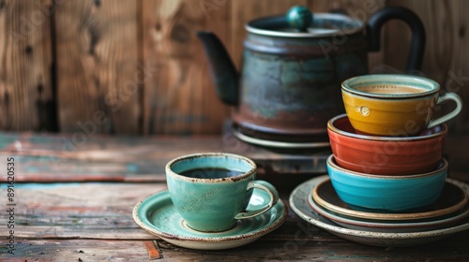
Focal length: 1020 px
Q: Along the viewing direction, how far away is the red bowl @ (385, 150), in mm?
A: 982 millimetres or so.
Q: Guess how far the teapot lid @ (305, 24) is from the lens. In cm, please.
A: Around 116.9 centimetres.
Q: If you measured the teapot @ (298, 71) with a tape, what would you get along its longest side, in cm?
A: It measures roughly 23.9 centimetres.
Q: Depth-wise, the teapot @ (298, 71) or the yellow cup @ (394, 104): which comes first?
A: The yellow cup is in front.
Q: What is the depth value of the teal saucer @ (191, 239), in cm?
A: 97.6 centimetres, roughly.
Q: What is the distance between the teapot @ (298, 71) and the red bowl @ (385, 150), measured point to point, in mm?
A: Best guess: 189 millimetres.
